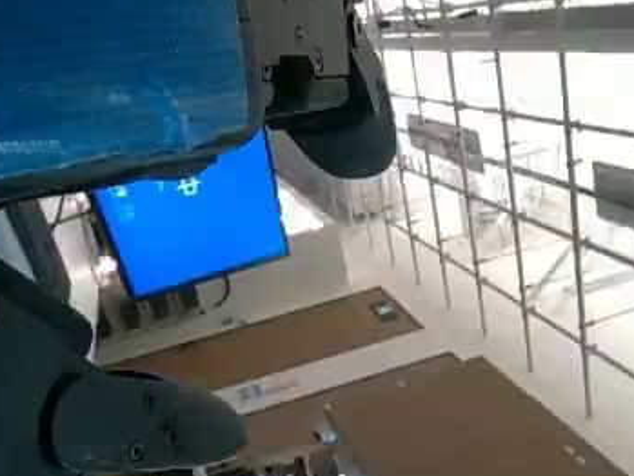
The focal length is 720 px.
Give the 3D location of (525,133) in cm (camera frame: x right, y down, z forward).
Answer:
(108.3, -54.0, 383.4)

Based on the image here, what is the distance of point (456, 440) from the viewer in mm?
2945

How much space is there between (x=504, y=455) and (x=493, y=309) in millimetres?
1395

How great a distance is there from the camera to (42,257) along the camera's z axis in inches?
46.51

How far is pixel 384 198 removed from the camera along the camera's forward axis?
4871 millimetres

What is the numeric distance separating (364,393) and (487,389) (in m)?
0.555

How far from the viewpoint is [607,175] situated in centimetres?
332.7

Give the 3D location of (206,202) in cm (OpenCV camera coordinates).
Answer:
(-20.1, -6.3, 128.2)

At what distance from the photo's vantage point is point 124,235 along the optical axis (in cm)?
128.1

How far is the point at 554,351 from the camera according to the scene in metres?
3.679

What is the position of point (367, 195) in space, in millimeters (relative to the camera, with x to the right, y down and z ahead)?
(337, -283, 4882)

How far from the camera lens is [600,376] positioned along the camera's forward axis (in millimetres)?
3433

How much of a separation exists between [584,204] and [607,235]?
20.8 cm

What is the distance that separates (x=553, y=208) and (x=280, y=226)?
2717mm

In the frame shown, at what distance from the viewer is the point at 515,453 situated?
2839 mm

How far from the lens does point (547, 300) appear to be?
387.6cm
